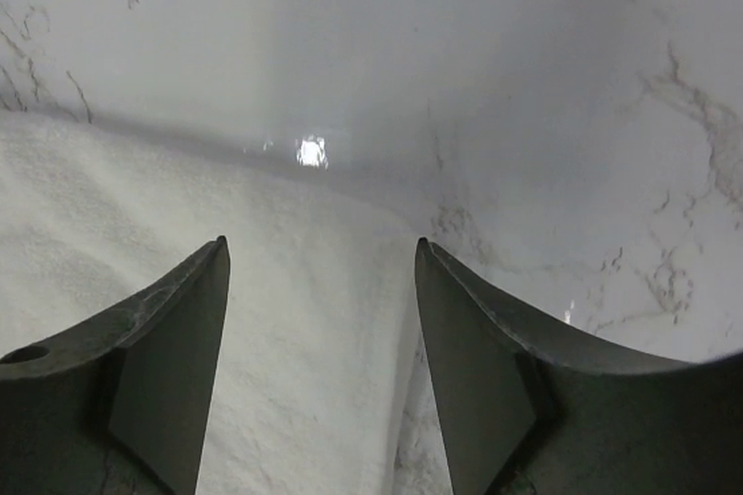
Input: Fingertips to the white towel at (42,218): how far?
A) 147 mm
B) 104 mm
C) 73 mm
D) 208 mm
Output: A
